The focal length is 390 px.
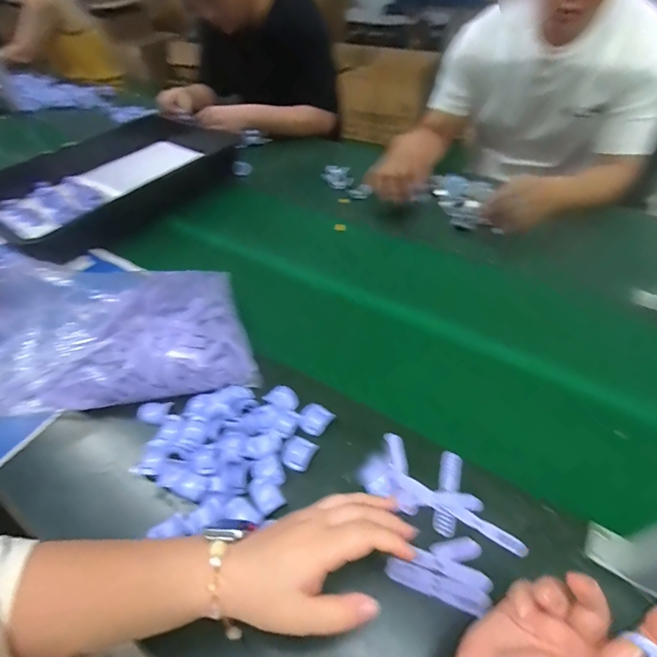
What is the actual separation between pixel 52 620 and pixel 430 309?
0.692 m

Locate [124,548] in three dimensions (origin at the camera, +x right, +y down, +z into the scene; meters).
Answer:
(-0.171, 0.185, 0.323)

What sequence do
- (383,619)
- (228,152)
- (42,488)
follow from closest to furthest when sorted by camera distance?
(383,619) → (42,488) → (228,152)

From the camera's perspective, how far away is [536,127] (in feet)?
3.054

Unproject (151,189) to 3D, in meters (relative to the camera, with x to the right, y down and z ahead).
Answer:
(-0.396, -0.310, 0.859)

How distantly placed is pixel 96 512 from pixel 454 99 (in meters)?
1.197

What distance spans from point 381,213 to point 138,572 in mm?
836

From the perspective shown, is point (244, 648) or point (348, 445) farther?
point (348, 445)

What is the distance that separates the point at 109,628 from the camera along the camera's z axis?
11.85 inches

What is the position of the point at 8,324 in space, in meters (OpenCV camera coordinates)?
(-0.519, -0.006, 0.625)

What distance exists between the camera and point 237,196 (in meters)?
1.026

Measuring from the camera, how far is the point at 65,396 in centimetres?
55.5

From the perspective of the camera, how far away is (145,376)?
20.21 inches

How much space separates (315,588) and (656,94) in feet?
3.689

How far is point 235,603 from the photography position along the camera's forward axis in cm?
27.9

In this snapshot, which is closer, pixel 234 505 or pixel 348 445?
pixel 234 505

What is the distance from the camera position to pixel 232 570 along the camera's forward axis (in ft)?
0.938

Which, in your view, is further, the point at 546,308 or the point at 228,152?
the point at 228,152

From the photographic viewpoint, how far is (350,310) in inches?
28.91

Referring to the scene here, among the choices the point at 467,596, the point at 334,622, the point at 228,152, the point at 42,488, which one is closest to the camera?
the point at 334,622

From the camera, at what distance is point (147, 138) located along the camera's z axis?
3.636 ft

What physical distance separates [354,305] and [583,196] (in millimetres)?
547

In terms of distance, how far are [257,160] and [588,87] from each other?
0.881m
